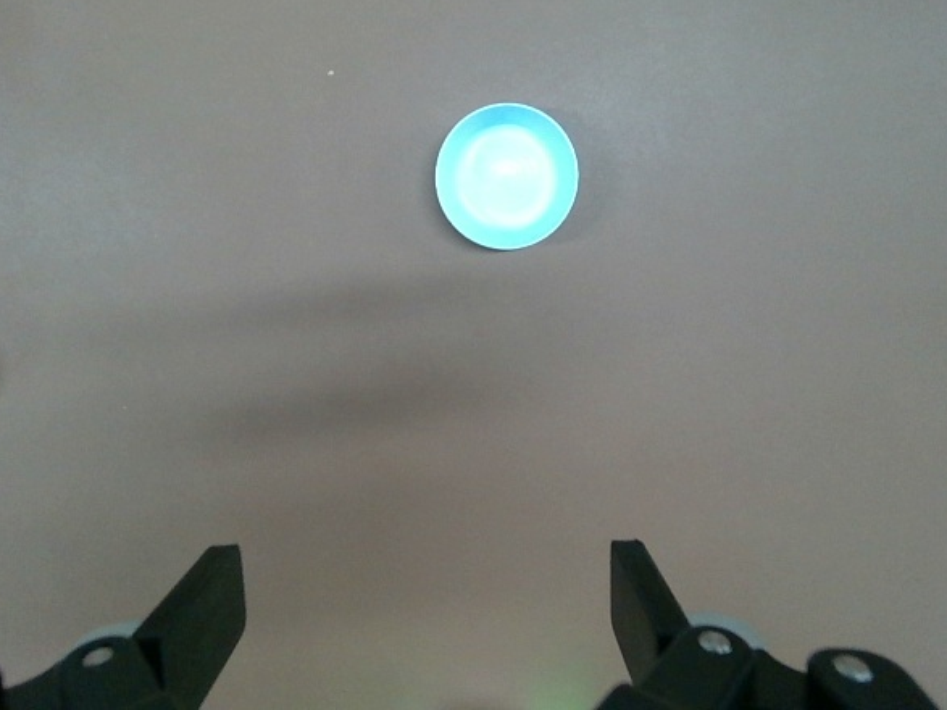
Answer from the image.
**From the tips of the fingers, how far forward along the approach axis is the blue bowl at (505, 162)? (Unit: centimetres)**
41.7

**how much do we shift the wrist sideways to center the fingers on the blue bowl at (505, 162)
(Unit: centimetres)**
right: 4.8

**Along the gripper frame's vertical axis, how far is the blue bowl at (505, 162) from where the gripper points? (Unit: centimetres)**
up: 15.9

